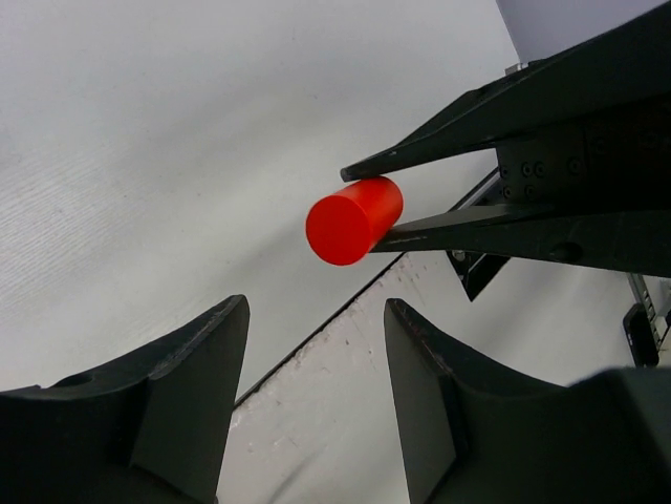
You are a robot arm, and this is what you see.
Fingertips: closer than 1.7 cm to the red cylinder? Yes or no?

No

